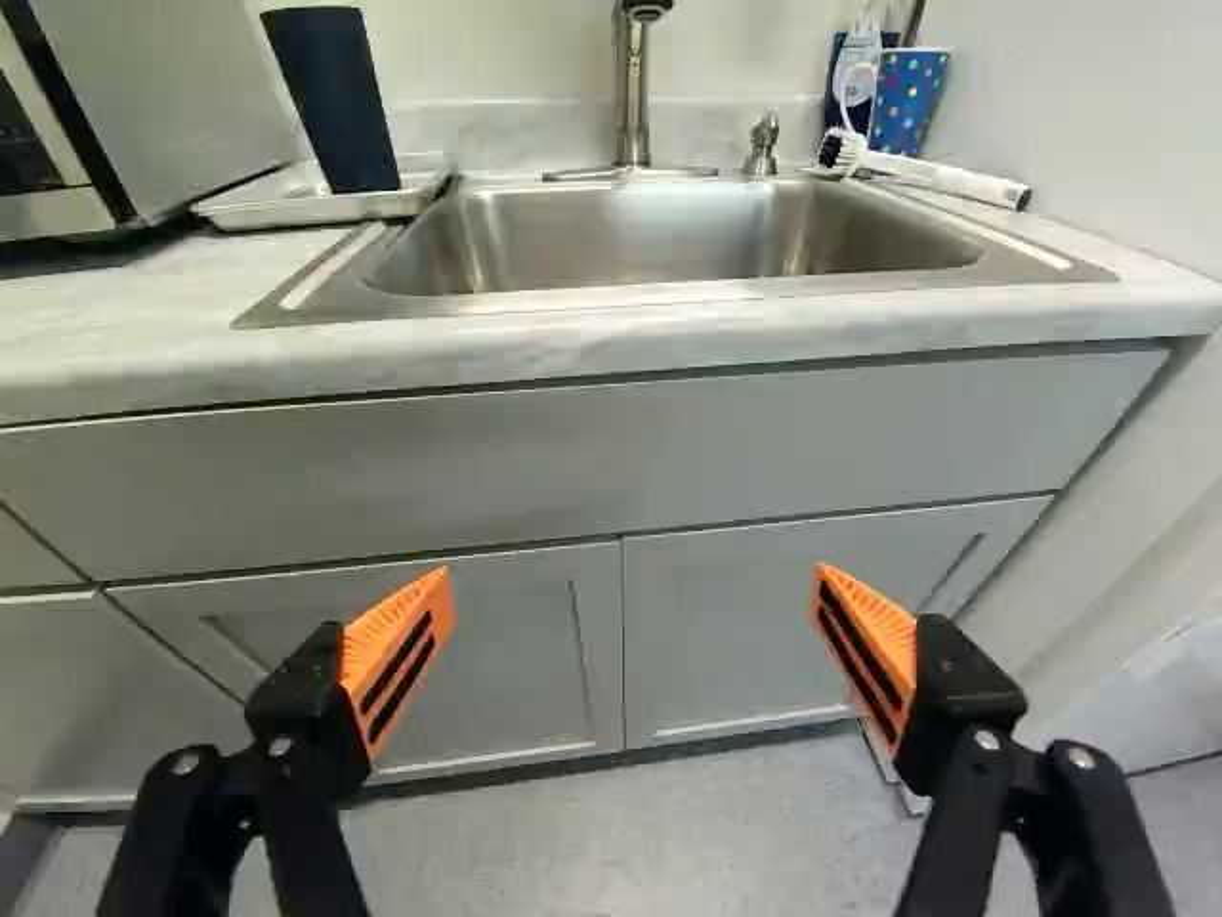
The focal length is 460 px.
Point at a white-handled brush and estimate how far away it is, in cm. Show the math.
Position in the image: (846, 153)
Endpoints: (820, 150), (1030, 192)
Apparent size = √((1030 − 820)² + (192 − 150)²) = 214 px
True size ≈ 27.7 cm
Distance from the camera = focal length × true size ÷ apparent size = 460 × 27.7 ÷ 214 = 59.5 cm
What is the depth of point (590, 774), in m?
0.869
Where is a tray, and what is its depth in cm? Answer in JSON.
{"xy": [298, 201], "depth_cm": 45.8}
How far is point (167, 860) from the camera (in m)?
0.081
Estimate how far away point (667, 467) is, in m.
0.379
